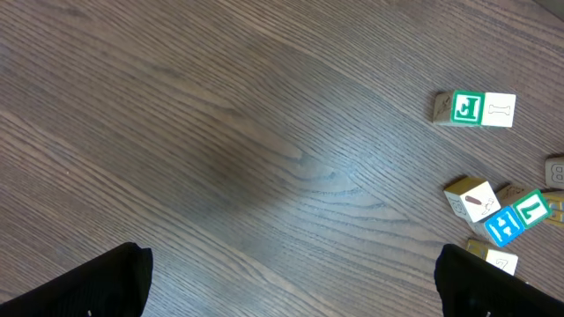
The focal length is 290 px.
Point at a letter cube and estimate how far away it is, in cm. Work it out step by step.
Position in the image: (464, 108)
Endpoints: (473, 125), (475, 91)
Apparent size = sqrt((475 - 473)^2 + (125 - 91)^2) = 34 px
True size: about 3.1 cm
Distance from the camera = focal length * true size / apparent size = 290 * 3.1 / 34 = 26.4 cm
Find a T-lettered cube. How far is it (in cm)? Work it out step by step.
Position in the image: (471, 195)
Endpoints: (462, 180), (482, 218)
Apparent size = sqrt((482 - 462)^2 + (218 - 180)^2) = 43 px
True size: about 4.0 cm
Distance from the camera = focal length * true size / apparent size = 290 * 4.0 / 43 = 27.0 cm
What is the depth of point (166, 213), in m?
0.30
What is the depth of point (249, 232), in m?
0.30
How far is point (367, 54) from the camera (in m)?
0.29
